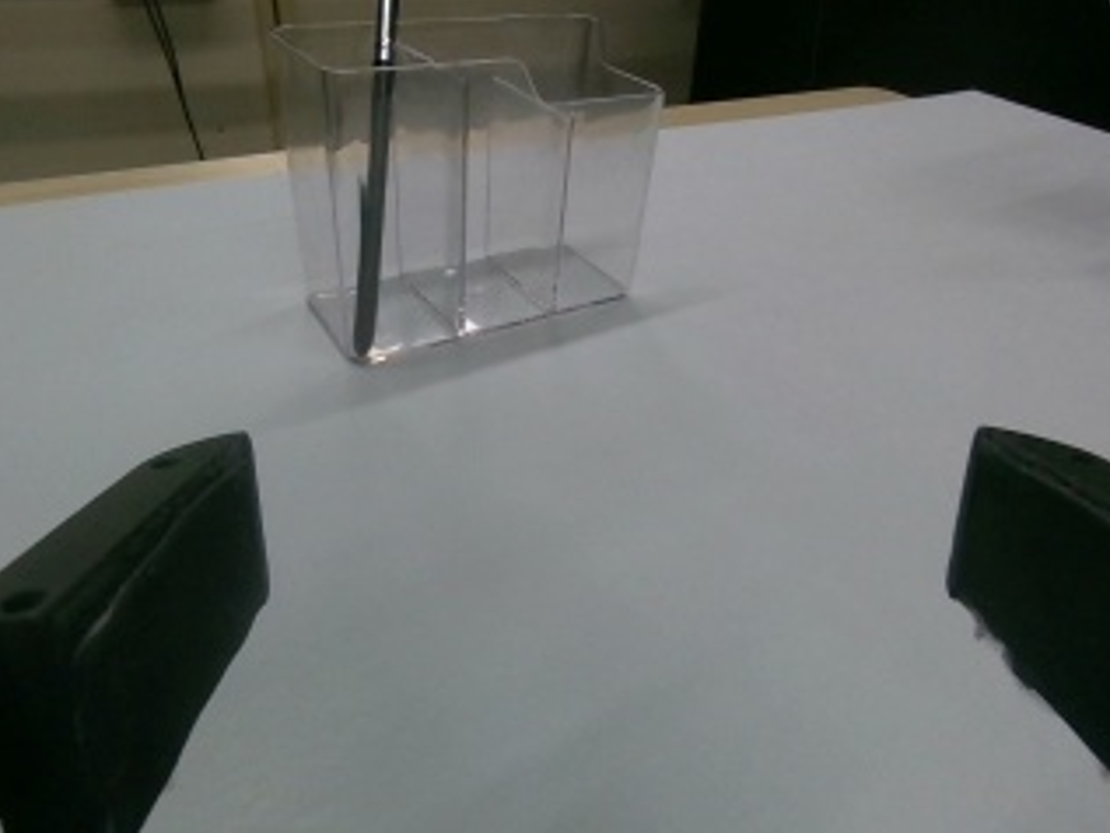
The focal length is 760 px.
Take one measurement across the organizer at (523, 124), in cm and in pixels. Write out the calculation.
Actual size ≈ 12.9 cm
Edge pixels: (295, 195), (644, 182)
Size in the image = √((644 - 295)² + (195 - 182)²) = 349 px
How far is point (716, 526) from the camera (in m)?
0.221
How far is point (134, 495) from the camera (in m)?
0.073
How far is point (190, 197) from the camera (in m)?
0.380
